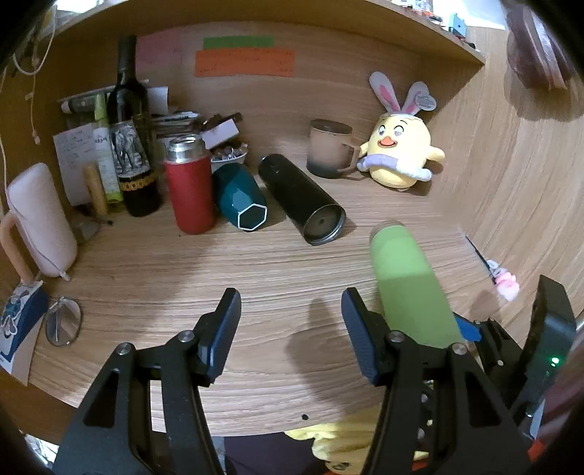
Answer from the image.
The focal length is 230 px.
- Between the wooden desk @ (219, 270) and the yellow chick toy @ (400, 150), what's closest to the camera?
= wooden desk
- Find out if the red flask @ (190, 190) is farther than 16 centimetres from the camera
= yep
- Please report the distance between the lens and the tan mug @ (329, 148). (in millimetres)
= 429
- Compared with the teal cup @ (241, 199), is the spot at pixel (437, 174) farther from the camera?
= yep
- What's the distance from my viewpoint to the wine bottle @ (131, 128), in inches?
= 9
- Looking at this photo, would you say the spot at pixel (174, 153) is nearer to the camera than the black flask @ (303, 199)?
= yep
